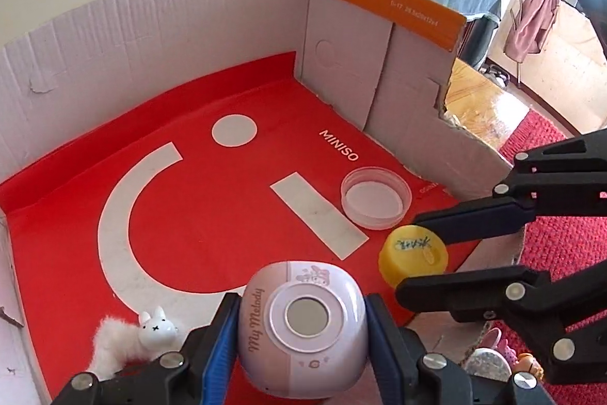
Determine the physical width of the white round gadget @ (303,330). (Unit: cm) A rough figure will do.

Approximately 4 centimetres.

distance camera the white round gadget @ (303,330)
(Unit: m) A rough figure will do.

Estimated at 0.10 metres.

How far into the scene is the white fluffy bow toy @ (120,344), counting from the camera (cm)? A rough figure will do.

I'd estimate 11 centimetres.

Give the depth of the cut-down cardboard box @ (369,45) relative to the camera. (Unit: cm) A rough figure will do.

The cut-down cardboard box @ (369,45) sits about 19 centimetres away.

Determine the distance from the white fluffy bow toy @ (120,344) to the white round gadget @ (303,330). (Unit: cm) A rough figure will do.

That's roughly 8 centimetres.

